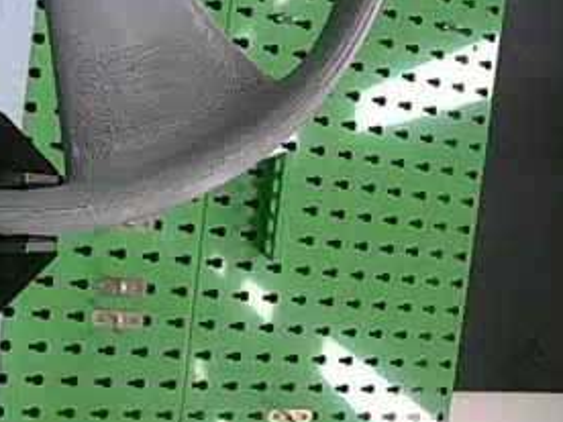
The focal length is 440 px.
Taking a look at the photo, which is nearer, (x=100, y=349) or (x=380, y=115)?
(x=100, y=349)

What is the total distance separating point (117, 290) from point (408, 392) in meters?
0.542

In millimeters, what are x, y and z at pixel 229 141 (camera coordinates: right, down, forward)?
(-17, -23, 143)

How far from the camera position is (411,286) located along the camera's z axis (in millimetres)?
800

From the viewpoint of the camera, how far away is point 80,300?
0.629m

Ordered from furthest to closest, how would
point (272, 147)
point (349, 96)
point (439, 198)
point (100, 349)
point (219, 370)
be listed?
point (439, 198)
point (349, 96)
point (219, 370)
point (100, 349)
point (272, 147)

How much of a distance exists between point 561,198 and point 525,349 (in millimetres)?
327

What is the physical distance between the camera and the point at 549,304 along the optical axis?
0.991 m

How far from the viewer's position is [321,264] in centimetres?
74.6

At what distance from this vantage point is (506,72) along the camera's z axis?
3.026 ft

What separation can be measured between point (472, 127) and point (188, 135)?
778mm

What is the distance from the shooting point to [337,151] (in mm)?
744

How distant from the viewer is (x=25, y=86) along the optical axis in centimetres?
58.5

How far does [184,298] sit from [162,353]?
0.093 m

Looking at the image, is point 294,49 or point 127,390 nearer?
point 127,390

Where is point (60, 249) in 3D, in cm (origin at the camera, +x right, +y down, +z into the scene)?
(-32.6, 5.7, 61.8)

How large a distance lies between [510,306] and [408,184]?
392mm

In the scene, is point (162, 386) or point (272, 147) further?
point (162, 386)

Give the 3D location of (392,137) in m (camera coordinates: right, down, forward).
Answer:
(0.187, -0.126, 0.776)

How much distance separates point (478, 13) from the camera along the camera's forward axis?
81.8 centimetres

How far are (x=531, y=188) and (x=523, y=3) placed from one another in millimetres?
371

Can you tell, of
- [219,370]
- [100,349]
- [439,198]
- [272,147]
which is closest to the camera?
[272,147]

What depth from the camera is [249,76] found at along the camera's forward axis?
16.5 cm
